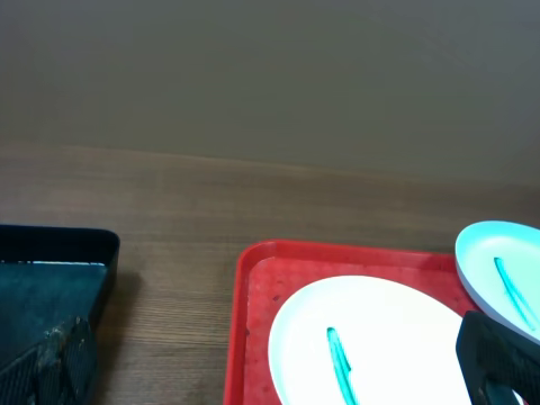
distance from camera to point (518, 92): 58.8 cm
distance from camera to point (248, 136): 60.1 cm
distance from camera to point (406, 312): 33.1 cm
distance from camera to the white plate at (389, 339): 31.1 cm
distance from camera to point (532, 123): 61.6 cm
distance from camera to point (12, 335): 27.4 cm
